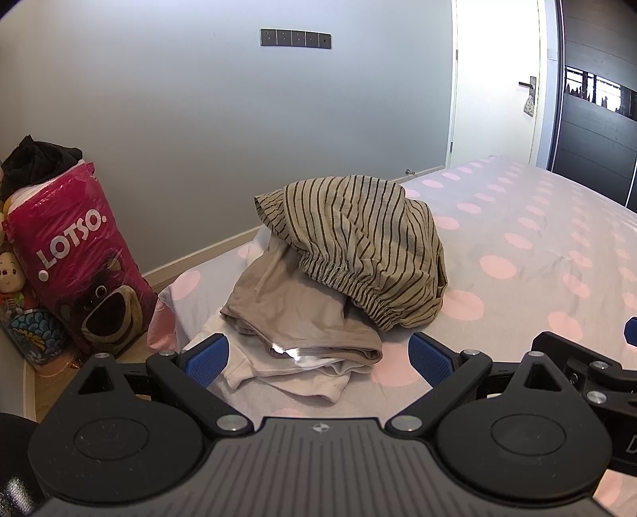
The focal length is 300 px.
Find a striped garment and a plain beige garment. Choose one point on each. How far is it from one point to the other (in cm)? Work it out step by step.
Striped garment: pixel (366, 241), depth ~ 35.4 cm
Plain beige garment: pixel (297, 316), depth ~ 31.8 cm
Offset in the image plane ~ 11.5 cm
Depth offset = 35.4 - 31.8 = 3.6 cm
Total distance = sqrt(offset in the image plane**2 + depth offset**2) = sqrt(11.5**2 + 3.6**2) = 12.1 cm
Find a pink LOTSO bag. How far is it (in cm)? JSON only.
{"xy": [71, 250], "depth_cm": 65.7}
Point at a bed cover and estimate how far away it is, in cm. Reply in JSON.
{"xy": [540, 253], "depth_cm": 52.0}
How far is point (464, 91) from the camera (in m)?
2.02
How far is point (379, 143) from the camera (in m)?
1.80
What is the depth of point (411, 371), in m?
0.32
